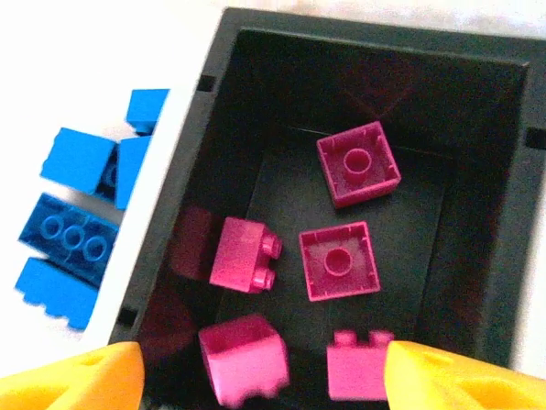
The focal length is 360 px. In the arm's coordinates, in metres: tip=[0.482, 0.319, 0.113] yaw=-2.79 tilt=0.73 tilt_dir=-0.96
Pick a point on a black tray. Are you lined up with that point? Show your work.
Black tray: pixel (509, 183)
Going straight down, the gripper lands at: (305, 338)
Error right in the image ~ 0.073 m
Error up in the image ~ 0.050 m
Image right, in the arm's axes = (cos(yaw), sin(yaw)) = (cos(-2.79), sin(-2.79)) = (-0.939, -0.344)
Image up, in the arm's axes = (-sin(yaw), cos(yaw)) = (0.344, -0.939)
Move = error right * image right + error up * image up = 0.073 * (-0.939, -0.344) + 0.050 * (0.344, -0.939) = (-0.051, -0.072) m
New position = tip + move = (0.482, 0.319) + (-0.051, -0.072) = (0.431, 0.247) m
Length of the move = sqrt((-0.051)**2 + (-0.072)**2) = 0.088 m
Lined up (within 0.02 m)? 0.088 >= 0.02, so no
